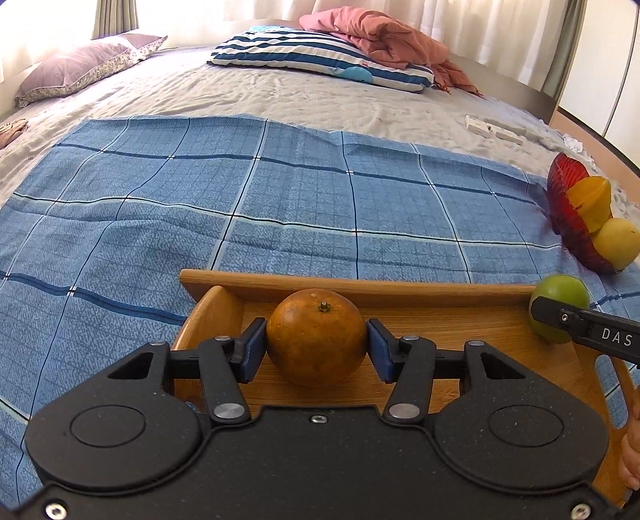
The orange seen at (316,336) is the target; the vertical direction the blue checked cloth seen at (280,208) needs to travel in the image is down.
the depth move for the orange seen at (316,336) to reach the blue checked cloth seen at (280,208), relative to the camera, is farther
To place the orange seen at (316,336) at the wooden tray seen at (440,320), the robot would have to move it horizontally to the right in the image.
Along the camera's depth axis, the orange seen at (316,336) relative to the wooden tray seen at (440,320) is closer.
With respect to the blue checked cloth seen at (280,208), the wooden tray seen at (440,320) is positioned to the right in the frame.
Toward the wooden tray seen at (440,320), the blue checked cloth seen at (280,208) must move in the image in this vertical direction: down.
